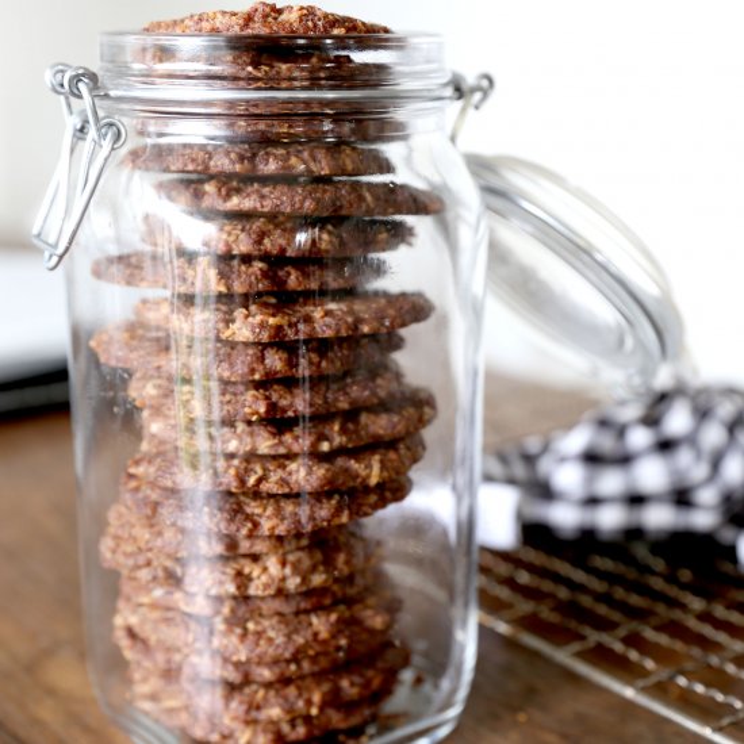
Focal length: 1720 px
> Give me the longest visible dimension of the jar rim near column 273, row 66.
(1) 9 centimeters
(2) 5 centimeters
1
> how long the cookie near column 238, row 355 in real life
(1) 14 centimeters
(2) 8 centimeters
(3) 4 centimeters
2
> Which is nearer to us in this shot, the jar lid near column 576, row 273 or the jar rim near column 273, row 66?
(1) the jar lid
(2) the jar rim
2
